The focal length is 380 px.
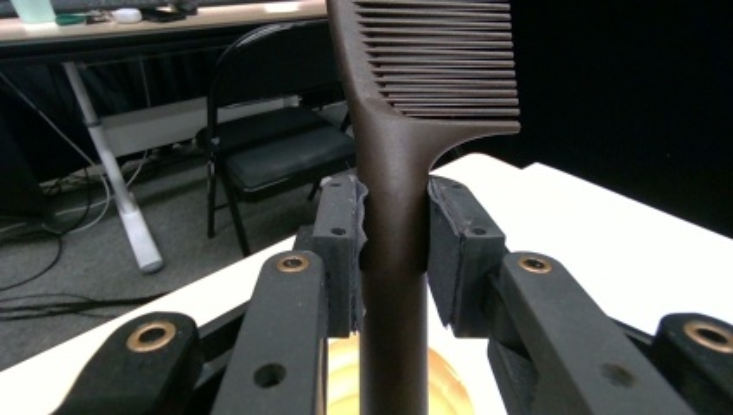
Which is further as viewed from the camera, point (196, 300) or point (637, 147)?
point (637, 147)

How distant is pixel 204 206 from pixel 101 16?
781 millimetres

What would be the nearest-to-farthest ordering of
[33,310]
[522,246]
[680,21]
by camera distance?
[522,246] < [680,21] < [33,310]

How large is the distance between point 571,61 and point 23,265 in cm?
180.1

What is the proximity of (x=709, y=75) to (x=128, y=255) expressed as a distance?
1.67 metres

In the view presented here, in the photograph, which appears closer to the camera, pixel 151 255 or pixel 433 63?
pixel 433 63

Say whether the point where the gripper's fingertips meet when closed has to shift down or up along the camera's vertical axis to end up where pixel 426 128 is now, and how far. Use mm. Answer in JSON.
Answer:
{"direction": "up", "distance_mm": 23}

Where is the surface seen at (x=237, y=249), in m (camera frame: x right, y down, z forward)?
(-0.454, 0.148, 1.320)

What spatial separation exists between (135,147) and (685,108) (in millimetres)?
1646

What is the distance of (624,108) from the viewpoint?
925 millimetres

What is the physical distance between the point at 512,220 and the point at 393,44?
36.6 centimetres

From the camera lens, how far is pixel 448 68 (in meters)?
0.11

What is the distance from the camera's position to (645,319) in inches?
12.57

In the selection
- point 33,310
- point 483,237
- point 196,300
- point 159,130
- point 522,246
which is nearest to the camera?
point 483,237

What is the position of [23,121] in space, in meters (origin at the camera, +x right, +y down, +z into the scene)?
(-1.222, -0.305, 1.325)

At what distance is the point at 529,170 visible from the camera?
529mm

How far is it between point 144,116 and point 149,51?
61.8cm

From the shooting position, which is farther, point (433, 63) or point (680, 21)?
point (680, 21)

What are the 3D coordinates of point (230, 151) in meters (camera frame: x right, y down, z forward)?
(-0.371, -0.154, 1.023)

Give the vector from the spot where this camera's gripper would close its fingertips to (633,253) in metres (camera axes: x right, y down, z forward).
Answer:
(0.270, 0.046, 0.279)

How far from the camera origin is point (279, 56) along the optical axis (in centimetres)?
80.1

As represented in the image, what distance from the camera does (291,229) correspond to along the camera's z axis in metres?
1.41

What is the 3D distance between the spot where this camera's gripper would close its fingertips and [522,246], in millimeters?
323

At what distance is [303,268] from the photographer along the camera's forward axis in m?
0.07

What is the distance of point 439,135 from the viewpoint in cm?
10.2

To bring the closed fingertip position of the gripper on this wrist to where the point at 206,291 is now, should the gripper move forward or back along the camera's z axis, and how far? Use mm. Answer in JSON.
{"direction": "forward", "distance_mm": 248}

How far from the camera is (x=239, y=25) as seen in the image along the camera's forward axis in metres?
0.90
